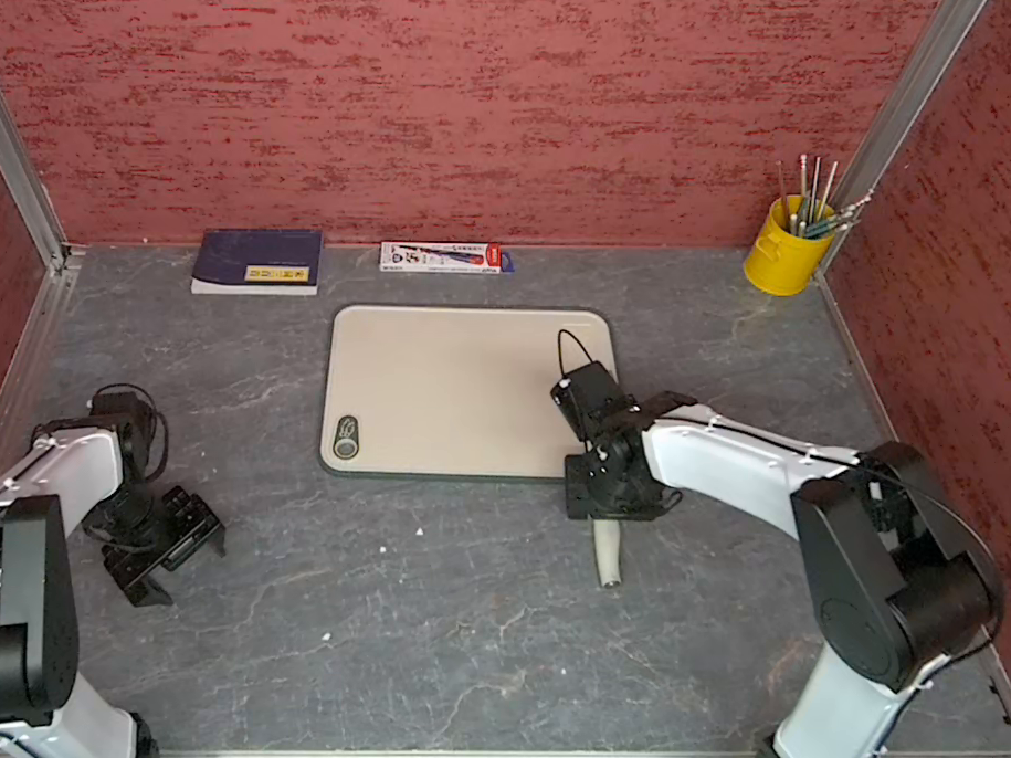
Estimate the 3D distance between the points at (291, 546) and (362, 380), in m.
0.25
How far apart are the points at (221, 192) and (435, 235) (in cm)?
33.5
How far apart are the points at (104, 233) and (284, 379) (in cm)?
41.8
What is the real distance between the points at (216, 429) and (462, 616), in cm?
38.9
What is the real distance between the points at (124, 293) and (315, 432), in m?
0.39
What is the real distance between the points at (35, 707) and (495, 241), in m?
0.94
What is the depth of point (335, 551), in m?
0.93
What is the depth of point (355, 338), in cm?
113.6
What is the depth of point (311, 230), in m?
1.25
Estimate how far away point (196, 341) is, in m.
1.12
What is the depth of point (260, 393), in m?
1.06
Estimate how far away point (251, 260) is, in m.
1.21
